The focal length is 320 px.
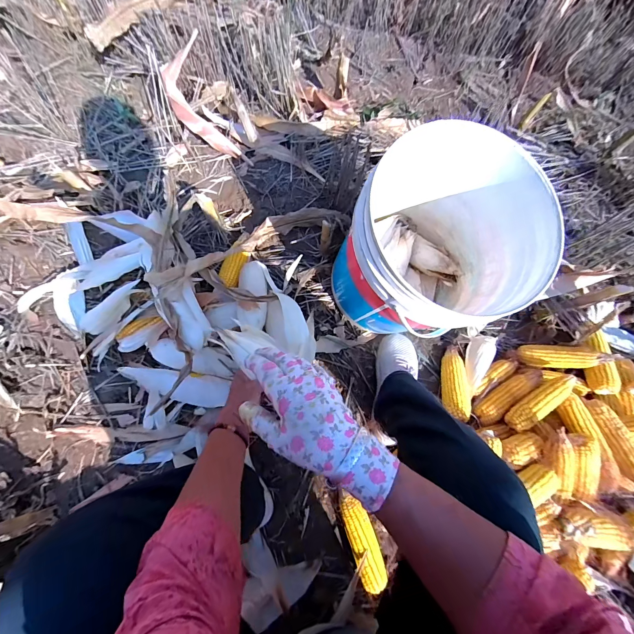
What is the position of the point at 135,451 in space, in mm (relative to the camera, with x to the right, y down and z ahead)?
(-389, 289, 678)

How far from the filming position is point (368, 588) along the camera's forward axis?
610mm

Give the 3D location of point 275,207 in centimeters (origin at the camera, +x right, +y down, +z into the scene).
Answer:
(-11.6, -30.7, 88.6)

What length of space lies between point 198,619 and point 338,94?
1.261 meters

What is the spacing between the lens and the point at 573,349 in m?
0.736

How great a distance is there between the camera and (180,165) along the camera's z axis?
0.898 meters

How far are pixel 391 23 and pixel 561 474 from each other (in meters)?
1.527

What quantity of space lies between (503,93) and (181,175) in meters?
1.225

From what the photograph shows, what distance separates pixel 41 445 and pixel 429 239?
0.987 metres

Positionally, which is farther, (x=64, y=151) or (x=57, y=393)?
(x=64, y=151)

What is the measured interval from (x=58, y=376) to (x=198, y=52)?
942mm

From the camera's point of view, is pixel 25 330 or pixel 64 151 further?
pixel 64 151

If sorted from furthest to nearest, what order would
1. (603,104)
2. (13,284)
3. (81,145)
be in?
(603,104) → (81,145) → (13,284)

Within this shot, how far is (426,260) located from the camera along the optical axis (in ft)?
2.434

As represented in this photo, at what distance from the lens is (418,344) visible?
80.8 cm

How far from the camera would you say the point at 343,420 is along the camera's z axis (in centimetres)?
28.9

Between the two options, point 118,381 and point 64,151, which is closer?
point 118,381

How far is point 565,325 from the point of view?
0.770 meters

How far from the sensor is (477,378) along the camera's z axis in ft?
2.421

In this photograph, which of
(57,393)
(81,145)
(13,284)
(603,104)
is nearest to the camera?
(57,393)

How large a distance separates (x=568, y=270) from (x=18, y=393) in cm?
127.5

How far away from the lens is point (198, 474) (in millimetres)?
375

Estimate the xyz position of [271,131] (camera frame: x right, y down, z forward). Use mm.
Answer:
(-136, -558, 949)
